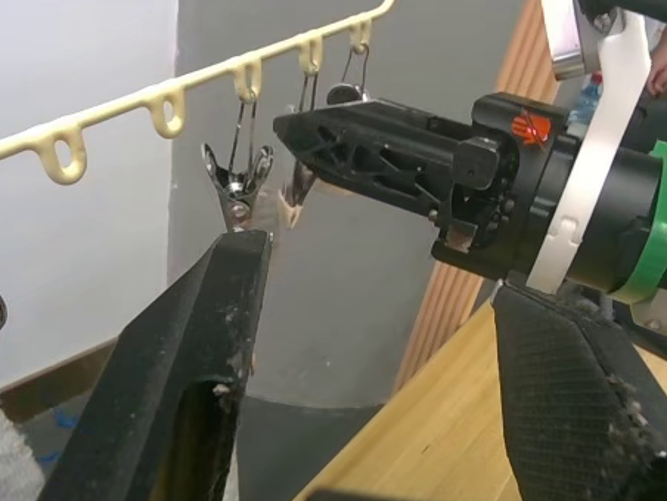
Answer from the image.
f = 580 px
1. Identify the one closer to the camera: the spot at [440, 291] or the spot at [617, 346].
the spot at [617, 346]
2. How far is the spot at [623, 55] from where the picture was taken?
15.8 cm
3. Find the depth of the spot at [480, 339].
51.6 cm
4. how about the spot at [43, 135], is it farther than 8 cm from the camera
yes
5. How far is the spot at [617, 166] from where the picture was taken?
17.5 cm
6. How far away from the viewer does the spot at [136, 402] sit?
6.1 cm
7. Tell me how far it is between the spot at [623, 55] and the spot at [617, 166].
3.4 cm
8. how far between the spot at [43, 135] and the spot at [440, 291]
46.9 cm
